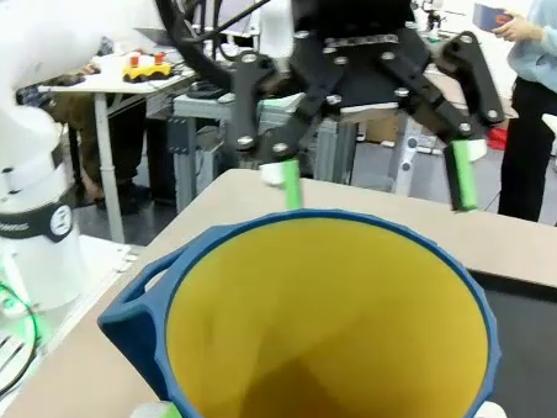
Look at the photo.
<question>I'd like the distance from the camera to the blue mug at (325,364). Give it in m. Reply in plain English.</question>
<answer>0.143 meters, roughly.</answer>
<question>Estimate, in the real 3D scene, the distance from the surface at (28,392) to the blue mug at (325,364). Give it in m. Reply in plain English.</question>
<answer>The distance is about 0.267 meters.</answer>
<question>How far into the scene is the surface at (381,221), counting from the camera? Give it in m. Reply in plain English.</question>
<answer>I'd say 0.117 meters.</answer>
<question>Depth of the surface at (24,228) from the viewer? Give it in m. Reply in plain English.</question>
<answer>I'd estimate 0.492 meters.</answer>
